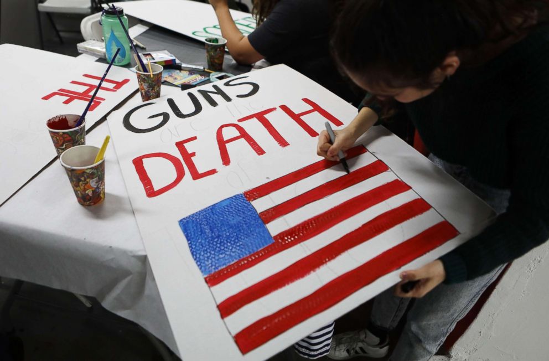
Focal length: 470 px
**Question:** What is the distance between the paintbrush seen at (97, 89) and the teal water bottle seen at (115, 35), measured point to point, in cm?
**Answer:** About 39.6 cm.

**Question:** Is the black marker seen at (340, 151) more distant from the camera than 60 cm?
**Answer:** Yes.

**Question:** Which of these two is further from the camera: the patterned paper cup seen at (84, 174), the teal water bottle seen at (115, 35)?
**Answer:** The teal water bottle.

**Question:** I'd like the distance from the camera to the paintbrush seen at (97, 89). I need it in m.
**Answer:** About 0.966 m.

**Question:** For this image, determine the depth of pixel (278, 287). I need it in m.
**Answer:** About 0.705 m.

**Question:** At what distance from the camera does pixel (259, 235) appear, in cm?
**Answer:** About 77.3 cm.

